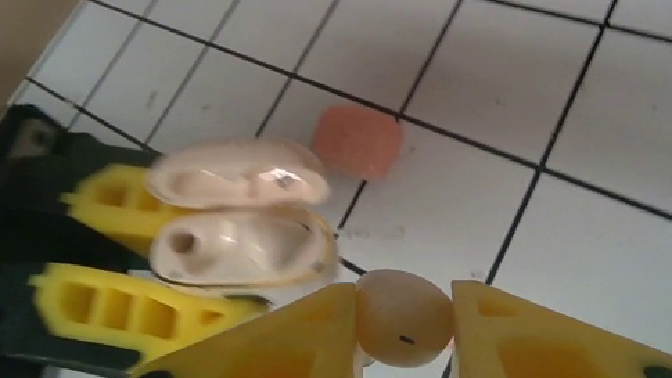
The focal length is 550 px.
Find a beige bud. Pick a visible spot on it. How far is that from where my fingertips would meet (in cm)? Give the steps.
Where the fingertips would meet: at (403, 314), depth: about 9.3 cm
Beige bud: at (402, 312), depth: about 8.4 cm
Ahead = object depth - fingertip depth = 8.4 - 9.3 = -0.9 cm
Right of the fingertips: about 0.0 cm
Down from the fingertips: about -0.4 cm
Straight-line distance = sqrt(ahead^2 + right^2 + down^2) = sqrt((-0.9)^2 + 0.0^2 + (-0.4)^2) = 1.0 cm
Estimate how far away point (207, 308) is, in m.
0.159
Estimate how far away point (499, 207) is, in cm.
31.6
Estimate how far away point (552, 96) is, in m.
0.332
